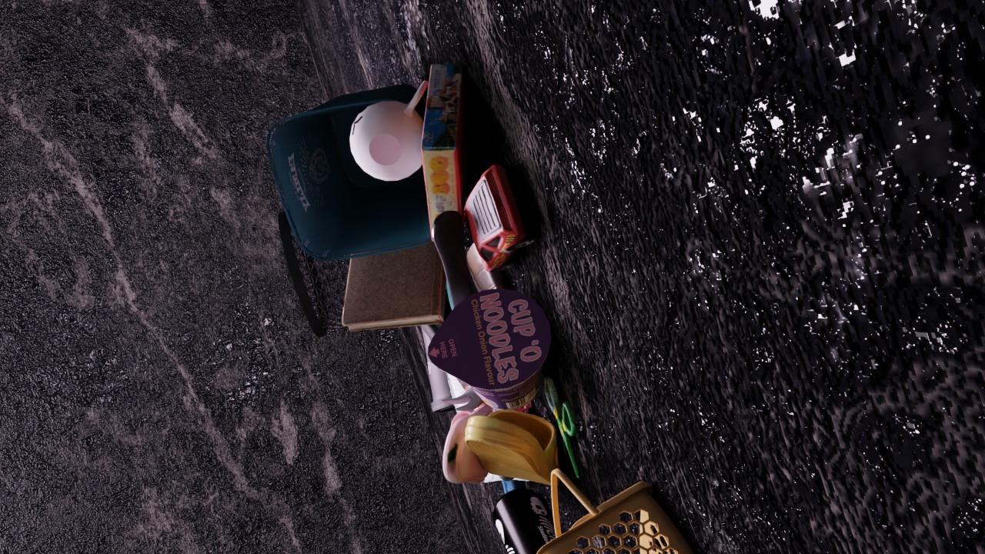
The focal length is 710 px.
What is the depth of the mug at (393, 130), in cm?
80.6
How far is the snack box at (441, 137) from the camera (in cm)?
80.0
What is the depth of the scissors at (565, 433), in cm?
82.7
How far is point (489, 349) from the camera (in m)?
0.760
